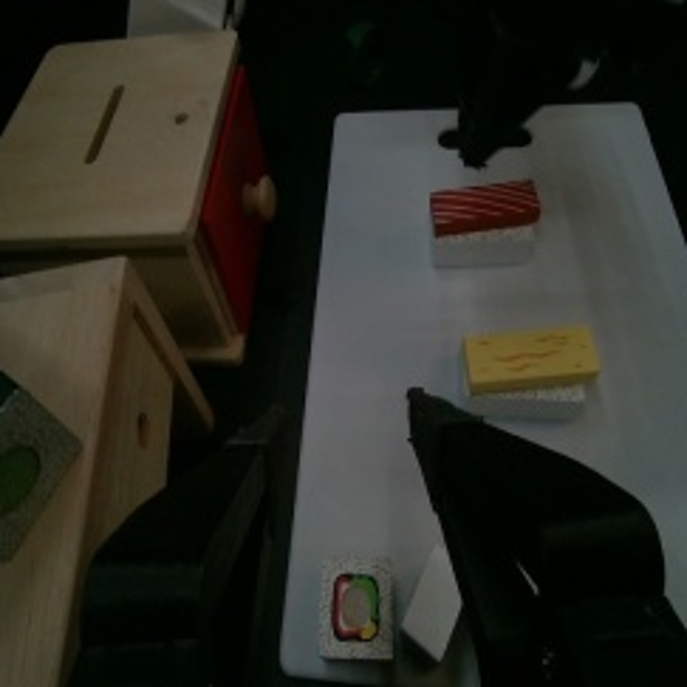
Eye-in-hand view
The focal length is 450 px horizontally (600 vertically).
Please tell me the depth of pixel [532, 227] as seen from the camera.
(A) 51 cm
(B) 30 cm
B
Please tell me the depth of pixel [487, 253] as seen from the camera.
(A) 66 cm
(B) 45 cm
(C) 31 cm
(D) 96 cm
C
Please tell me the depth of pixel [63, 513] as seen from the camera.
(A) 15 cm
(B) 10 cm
A
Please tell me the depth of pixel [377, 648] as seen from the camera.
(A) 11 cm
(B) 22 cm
B
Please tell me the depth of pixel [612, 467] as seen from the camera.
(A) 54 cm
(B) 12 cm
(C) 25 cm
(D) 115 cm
C
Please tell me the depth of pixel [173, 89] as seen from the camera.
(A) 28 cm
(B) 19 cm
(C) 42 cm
A
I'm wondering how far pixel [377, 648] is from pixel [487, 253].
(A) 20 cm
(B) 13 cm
A
